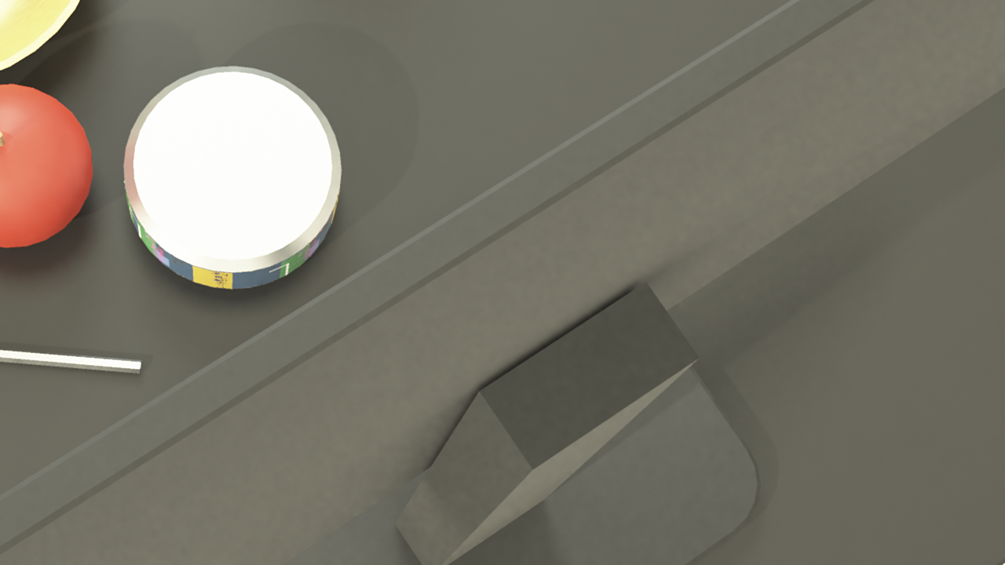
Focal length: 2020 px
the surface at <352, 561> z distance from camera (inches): 30.9
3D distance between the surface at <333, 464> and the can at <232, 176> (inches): 12.6
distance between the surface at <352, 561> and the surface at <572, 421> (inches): 10.8
